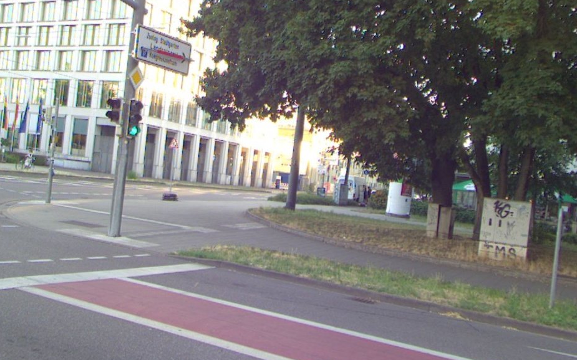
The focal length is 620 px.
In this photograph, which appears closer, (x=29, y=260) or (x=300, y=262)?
(x=29, y=260)

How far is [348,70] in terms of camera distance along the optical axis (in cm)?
1385

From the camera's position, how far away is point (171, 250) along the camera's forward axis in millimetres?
13295

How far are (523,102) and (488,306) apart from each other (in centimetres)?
441

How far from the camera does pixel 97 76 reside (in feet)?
225

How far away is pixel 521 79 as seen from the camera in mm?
13371

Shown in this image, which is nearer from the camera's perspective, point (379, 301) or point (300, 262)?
point (379, 301)

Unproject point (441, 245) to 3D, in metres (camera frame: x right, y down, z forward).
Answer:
(4.34, 1.80, 18.21)

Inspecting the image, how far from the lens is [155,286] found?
8727mm

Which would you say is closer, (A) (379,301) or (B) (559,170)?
(A) (379,301)

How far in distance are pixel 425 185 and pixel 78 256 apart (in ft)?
48.4

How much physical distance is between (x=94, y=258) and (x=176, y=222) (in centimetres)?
795

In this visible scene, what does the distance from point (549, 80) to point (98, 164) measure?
205 ft

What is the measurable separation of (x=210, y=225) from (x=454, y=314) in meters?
10.3

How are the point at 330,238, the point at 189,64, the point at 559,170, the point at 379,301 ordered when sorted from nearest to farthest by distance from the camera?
the point at 379,301
the point at 189,64
the point at 330,238
the point at 559,170

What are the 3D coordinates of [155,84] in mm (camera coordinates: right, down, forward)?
(-15827, -10901, 71694)

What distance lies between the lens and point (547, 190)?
3748 centimetres

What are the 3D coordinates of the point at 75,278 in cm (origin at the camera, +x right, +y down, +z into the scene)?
(-303, 134, 848)

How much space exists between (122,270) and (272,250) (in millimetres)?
5775

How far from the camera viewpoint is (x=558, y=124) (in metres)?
12.6

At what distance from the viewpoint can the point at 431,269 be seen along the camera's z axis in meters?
14.9

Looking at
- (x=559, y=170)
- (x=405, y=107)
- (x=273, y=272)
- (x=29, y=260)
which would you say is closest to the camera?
(x=29, y=260)

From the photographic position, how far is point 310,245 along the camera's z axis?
17.0 m
